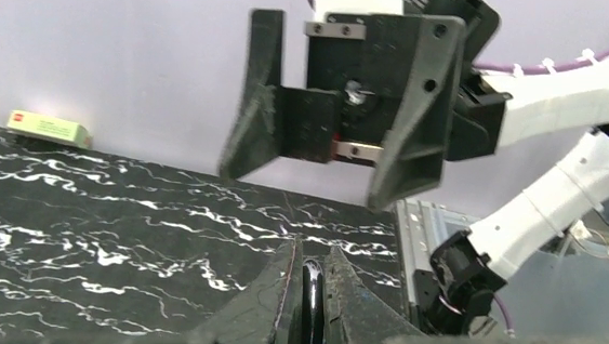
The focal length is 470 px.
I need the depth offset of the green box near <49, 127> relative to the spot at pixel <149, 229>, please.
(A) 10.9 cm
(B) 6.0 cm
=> A
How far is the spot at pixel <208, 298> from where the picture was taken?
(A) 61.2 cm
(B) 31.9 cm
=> A
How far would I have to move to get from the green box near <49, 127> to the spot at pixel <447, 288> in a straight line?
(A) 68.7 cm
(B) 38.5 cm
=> A
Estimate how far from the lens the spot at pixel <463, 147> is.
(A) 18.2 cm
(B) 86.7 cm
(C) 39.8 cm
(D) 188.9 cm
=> C
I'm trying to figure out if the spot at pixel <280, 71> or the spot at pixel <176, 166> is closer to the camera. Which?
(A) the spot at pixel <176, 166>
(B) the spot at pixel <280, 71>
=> B
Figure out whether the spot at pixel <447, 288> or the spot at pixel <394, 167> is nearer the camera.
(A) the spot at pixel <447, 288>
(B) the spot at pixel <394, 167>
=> B
